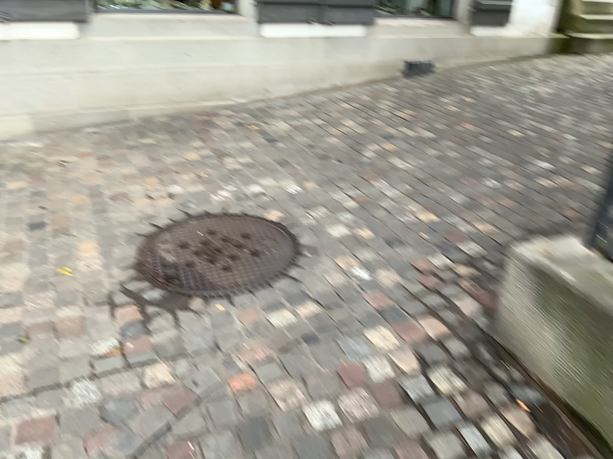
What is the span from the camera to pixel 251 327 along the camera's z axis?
6.31 ft

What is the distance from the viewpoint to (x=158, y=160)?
3.37m

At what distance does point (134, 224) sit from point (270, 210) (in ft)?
2.33

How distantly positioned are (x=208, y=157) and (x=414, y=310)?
1.93 meters

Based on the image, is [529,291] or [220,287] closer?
[529,291]

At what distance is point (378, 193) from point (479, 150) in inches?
41.5

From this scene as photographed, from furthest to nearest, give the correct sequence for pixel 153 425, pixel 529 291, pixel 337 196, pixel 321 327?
1. pixel 337 196
2. pixel 321 327
3. pixel 529 291
4. pixel 153 425

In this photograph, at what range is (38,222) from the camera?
2.63 metres

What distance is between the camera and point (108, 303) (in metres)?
2.02

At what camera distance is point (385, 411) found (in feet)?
5.28

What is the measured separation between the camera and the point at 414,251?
7.93 feet

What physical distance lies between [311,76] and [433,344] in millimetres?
3466

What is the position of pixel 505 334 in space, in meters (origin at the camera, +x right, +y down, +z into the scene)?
(0.74, 0.38, 1.86)

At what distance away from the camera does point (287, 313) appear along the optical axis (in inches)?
78.9

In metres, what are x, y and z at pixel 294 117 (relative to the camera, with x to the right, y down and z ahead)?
(-0.06, -0.91, 4.12)

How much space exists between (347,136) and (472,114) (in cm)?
122

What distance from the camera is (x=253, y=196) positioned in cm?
292

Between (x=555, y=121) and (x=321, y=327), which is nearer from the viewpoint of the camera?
(x=321, y=327)

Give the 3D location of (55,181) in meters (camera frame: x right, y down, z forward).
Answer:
(-1.48, -0.29, 3.06)

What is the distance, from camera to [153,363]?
1746 millimetres

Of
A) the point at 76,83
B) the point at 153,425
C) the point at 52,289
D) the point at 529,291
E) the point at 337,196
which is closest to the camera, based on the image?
the point at 153,425

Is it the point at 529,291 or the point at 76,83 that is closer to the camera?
the point at 529,291

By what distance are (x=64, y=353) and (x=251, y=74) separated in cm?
325
